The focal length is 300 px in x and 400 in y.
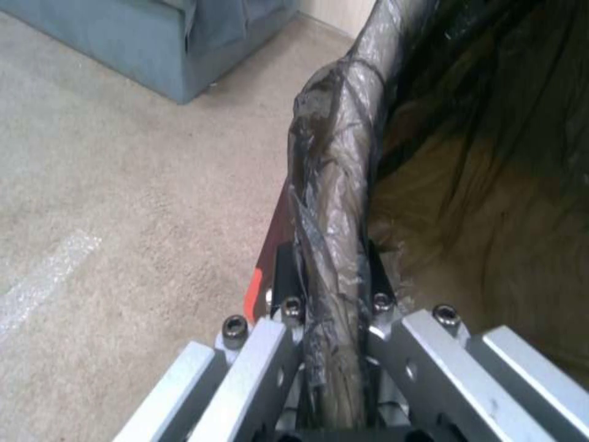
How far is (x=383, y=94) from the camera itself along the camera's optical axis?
0.408ft

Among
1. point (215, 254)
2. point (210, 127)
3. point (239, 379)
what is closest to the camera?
point (239, 379)

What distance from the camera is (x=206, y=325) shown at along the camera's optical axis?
16.95 inches

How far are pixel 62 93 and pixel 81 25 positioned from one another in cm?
18.1

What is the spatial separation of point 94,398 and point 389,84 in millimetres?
390

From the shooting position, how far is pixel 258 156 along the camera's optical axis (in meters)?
0.67

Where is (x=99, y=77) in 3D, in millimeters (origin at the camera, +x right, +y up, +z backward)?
(-452, 260, -700)

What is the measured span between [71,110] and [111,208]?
0.798 feet

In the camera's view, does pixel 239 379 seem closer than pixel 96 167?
Yes

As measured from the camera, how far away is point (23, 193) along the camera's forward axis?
0.47 metres

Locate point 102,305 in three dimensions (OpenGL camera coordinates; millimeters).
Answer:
(-257, -80, -404)

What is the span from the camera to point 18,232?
0.43 metres

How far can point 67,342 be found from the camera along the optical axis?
0.37 metres

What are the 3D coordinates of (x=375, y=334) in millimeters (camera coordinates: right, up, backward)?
(27, -26, -98)

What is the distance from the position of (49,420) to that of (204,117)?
508 millimetres

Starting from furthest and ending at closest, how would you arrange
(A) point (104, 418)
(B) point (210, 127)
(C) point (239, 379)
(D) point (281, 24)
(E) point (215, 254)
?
(D) point (281, 24), (B) point (210, 127), (E) point (215, 254), (A) point (104, 418), (C) point (239, 379)

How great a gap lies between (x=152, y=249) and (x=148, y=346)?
0.14 m

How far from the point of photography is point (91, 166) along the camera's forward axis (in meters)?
0.54

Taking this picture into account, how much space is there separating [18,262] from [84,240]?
7.6 cm

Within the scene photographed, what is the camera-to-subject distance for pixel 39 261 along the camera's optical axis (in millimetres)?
418

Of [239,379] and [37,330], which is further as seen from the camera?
[37,330]

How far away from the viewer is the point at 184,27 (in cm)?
60.5
